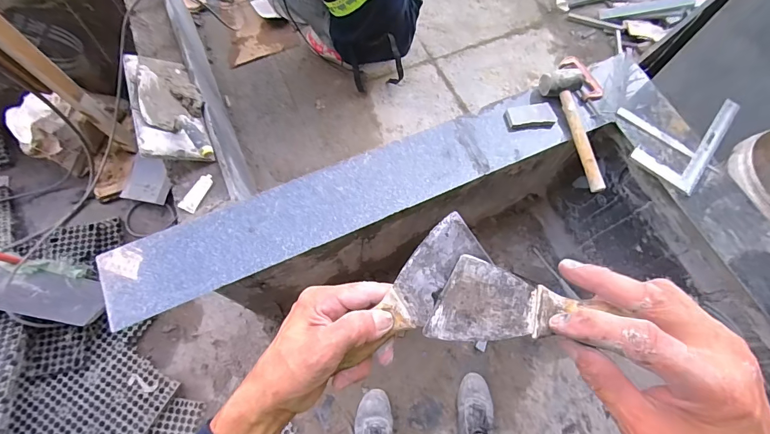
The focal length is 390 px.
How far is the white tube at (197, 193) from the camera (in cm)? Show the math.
Edges: (209, 173), (185, 211)
Physical size ≈ 10.8 cm
Size in the image = sqrt((209 - 185)^2 + (211 - 173)^2) = 45 px
Distance from the camera = focal length * physical size / size in the image = 390 * 10.8 / 45 = 93.6 cm
